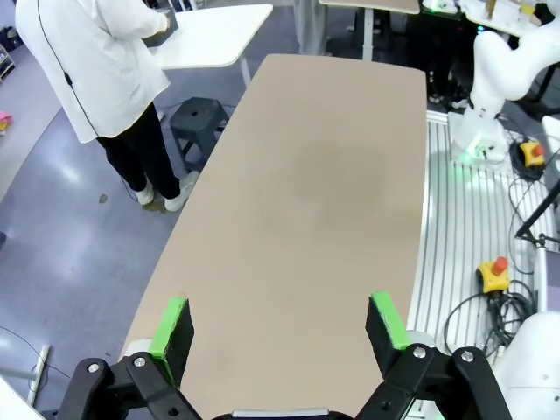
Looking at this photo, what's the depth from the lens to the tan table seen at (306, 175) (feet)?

About 3 ft

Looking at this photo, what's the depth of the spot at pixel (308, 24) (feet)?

About 7 ft

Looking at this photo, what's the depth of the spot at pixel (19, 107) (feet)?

About 8 ft

